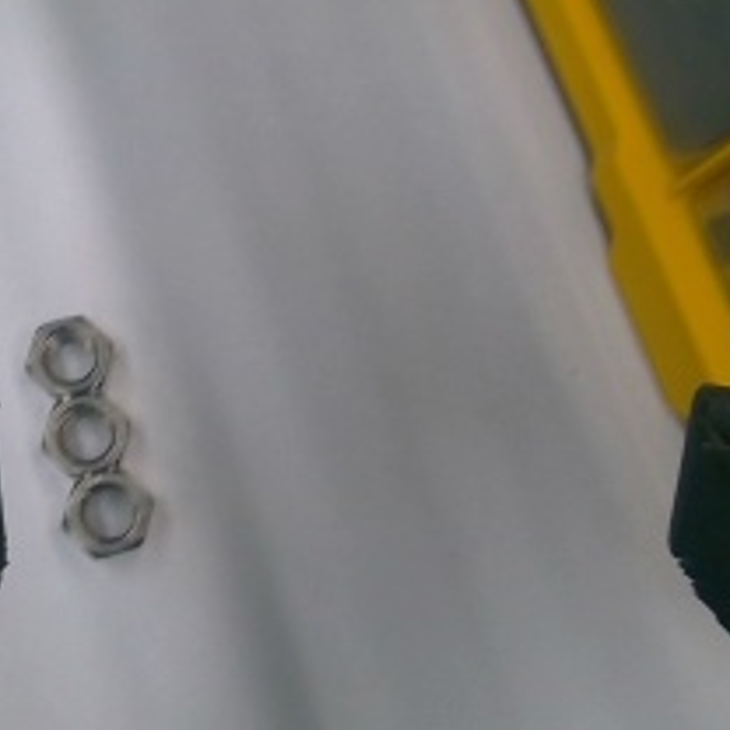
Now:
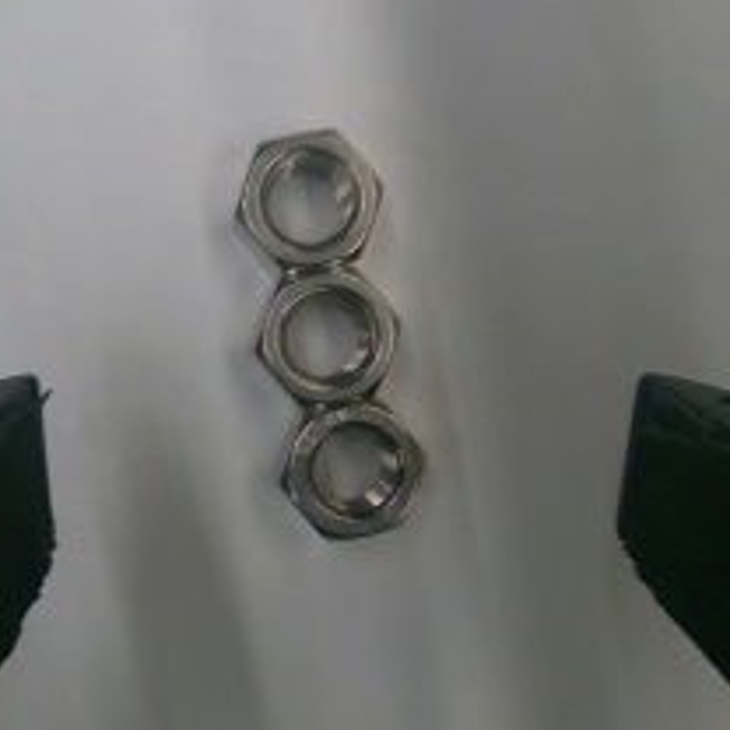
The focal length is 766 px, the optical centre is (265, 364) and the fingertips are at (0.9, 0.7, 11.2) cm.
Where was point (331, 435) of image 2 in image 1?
[93, 493]
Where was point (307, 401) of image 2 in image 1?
[78, 474]
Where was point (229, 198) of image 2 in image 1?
[23, 358]
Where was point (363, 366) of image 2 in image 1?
[108, 450]
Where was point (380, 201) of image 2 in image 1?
[115, 354]
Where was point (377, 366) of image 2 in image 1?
[117, 449]
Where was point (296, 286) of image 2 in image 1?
[64, 406]
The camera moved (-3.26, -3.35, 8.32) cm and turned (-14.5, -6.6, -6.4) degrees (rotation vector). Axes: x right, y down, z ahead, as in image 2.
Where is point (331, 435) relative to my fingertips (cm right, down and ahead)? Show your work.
Same point in image 1: (93, 493)
Lens distortion: small
With the camera's turn undone = (93, 493) rotated by (14.5, 6.6, 6.4) degrees = (183, 283)
Shift in y = 283 − 435 = -152 px
Pixels from centre = 283 − 364 = -81 px
Depth = (focal length × move down − pixels from centre × move ahead) / shift = (766 × (-3.35) − (-81) × 8.32) / (-152) = (-2566.1 − (-673.92)) / (-152) = -1892.18 / (-152) = 12.4 cm
Right of the camera = (x − centre x) × depth / focal length = (331 − 265) × 12.4 / 766 = 1.1 cm
Down from the camera = (y − centre y) × depth / focal length = (435 − 364) × 12.4 / 766 = 1.1 cm
From the fingertips = (right, down, depth) − fingertips = (1.1, 1.1, 12.4) − (0.9, 0.7, 11.2) = (0.2, 0.4, 1.2) cm
Between the fingers? maybe
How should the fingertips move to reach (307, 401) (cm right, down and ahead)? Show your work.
Same point in image 1: (78, 474)
Lens distortion: small
With the camera's turn undone = (78, 474) rotated by (14.5, 6.6, 6.4) degrees = (170, 263)
Shift in y = 263 − 401 = -138 px
Pixels from centre = 263 − 364 = -101 px
Depth = (focal length × move down − pixels from centre × move ahead) / shift = (766 × (-3.35) − (-101) × 8.32) / (-138) = (-2566.1 − (-840.32)) / (-138) = -1725.78 / (-138) = 12.5 cm
Right of the camera = (x − centre x) × depth / focal length = (307 − 265) × 12.5 / 766 = 0.7 cm
Down from the camera = (y − centre y) × depth / focal length = (401 − 364) × 12.5 / 766 = 0.6 cm
From the fingertips = (right, down, depth) − fingertips = (0.7, 0.6, 12.5) − (0.9, 0.7, 11.2) = (-0.2, -0.1, 1.3) cm
Between the fingers? maybe
